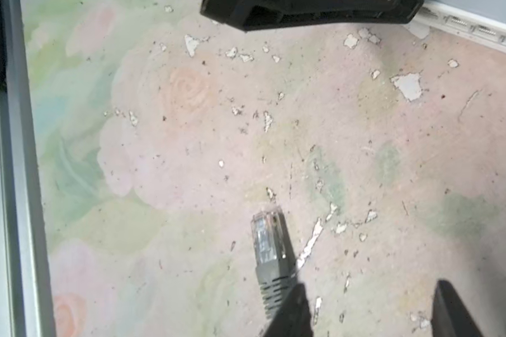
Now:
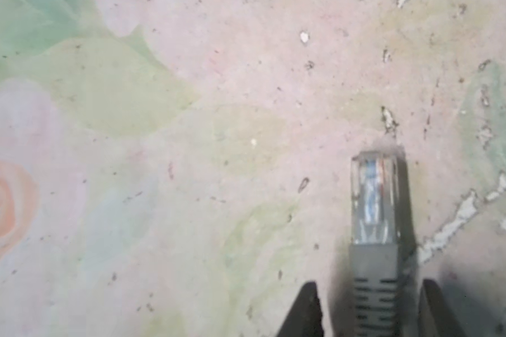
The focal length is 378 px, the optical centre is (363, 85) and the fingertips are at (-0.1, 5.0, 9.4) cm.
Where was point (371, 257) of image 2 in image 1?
[266, 270]
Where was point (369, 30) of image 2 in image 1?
[253, 149]
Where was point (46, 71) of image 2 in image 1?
[83, 230]
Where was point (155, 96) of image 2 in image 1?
[146, 223]
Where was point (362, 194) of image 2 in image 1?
[258, 238]
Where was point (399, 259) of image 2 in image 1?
[284, 267]
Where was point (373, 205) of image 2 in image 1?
[264, 241]
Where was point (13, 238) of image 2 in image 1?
out of view
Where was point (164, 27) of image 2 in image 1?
[146, 182]
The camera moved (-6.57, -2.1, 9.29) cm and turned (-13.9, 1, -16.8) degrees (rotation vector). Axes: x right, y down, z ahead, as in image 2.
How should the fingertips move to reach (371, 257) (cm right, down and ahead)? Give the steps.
In image 1: (266, 270)
Lens distortion: small
With the camera's turn undone = (266, 270) rotated by (13.9, -1, 16.8) degrees = (233, 135)
Disparity in x = 233 - 371 = -138 px
Pixels from centre = 233 - 363 = -130 px
Depth = (focal length * move right - pixels from centre * move ahead) / disparity = (378 * (-6.57) - (-130) * 9.29) / (-138) = (-2483.46 - (-1207.7)) / (-138) = -1275.76 / (-138) = 9.2 cm
Right of the camera ≈ 0.2 cm
Down from the camera ≈ 3.9 cm
Offset = (right, down, depth) - fingertips = (0.2, 3.9, 9.2) - (-0.1, 5.0, 9.4) = (0.3, -1.1, -0.2) cm
Between the fingers? maybe
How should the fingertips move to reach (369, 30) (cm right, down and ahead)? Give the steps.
In image 1: (253, 149)
Lens distortion: small
With the camera's turn undone = (253, 149) rotated by (13.9, -1, 16.8) degrees = (246, 22)
Disparity in x = 246 - 369 = -123 px
Pixels from centre = 246 - 363 = -117 px
Depth = (focal length * move right - pixels from centre * move ahead) / disparity = (378 * (-6.57) - (-117) * 9.29) / (-123) = (-2483.46 - (-1086.93)) / (-123) = -1396.53 / (-123) = 11.4 cm
Right of the camera = (x - centre x) * depth / focal length = (369 - 363) * 11.4 / 378 = 0.2 cm
Down from the camera = (y - centre y) * depth / focal length = (30 - 85) * 11.4 / 378 = -1.7 cm
Offset = (right, down, depth) - fingertips = (0.2, -1.7, 11.4) - (-0.1, 5.0, 9.4) = (0.3, -6.7, 2.0) cm
Between the fingers? no
